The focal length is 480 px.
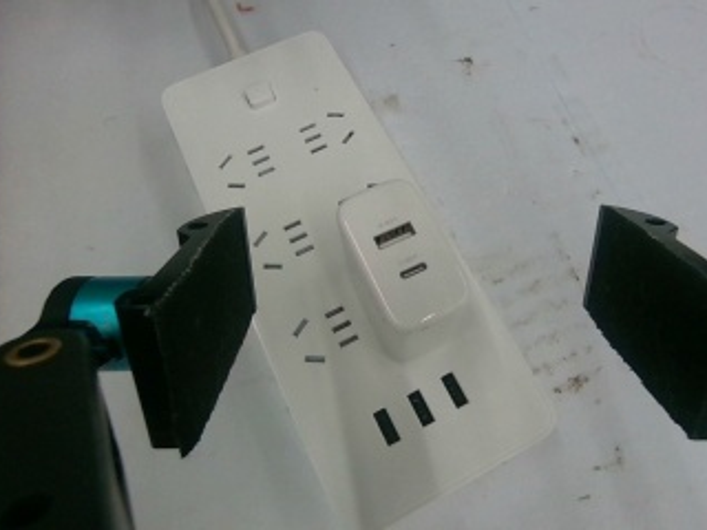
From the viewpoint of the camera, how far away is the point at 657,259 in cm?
8.7

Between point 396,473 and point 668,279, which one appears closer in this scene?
point 668,279

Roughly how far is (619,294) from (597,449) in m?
0.12

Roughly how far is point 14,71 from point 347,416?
27.7cm

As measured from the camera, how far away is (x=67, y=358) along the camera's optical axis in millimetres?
69

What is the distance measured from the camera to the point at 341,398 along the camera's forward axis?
0.579 feet

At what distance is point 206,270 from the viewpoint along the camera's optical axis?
0.302 ft

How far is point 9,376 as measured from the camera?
0.07m

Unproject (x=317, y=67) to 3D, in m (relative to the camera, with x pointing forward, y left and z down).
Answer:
(0.233, 0.017, -0.096)

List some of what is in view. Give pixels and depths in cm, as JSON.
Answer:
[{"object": "charger", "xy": [405, 270], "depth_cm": 14.1}]

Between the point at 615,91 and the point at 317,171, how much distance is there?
17.1 cm

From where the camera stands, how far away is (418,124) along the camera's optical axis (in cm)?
25.2

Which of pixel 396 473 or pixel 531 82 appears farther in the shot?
pixel 531 82

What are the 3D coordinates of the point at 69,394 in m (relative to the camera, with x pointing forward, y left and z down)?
(0.063, 0.036, 0.016)

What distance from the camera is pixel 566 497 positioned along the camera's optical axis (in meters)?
0.18

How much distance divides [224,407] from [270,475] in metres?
0.04

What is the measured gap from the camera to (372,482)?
6.50 inches

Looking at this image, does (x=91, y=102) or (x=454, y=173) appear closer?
(x=454, y=173)
